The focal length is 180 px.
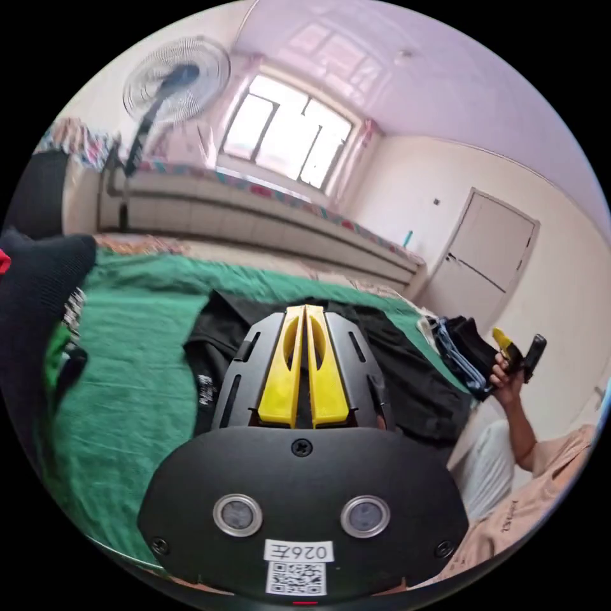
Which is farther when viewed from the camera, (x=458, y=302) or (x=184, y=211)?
(x=458, y=302)

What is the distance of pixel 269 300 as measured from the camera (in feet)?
2.192

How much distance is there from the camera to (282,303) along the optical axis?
673 mm

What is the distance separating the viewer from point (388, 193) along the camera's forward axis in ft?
10.167

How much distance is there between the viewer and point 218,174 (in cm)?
98.6

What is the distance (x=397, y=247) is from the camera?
2300mm

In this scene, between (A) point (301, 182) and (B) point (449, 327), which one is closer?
(B) point (449, 327)

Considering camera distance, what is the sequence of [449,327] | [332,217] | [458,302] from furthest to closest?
[458,302], [332,217], [449,327]

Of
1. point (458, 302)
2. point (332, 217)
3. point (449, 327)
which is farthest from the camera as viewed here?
point (458, 302)

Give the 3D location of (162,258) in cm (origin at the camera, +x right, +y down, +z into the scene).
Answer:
(-60.8, -22.1, 58.0)

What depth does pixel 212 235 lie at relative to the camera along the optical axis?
1272 mm

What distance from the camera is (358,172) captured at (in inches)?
131.83

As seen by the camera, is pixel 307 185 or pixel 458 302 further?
pixel 307 185

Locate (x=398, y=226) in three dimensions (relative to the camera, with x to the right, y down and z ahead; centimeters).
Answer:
(175.8, -166.7, 304.4)

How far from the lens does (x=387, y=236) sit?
10.531ft

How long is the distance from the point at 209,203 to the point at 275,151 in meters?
2.919

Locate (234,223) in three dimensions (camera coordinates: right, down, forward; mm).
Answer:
(-607, -726, 1293)

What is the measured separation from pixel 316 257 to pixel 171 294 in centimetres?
157.3

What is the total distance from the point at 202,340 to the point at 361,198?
177.14 inches

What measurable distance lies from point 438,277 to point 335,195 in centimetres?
285.2

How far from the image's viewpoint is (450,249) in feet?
7.551

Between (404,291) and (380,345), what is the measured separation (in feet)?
9.369

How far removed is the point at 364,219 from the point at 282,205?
2.929 metres
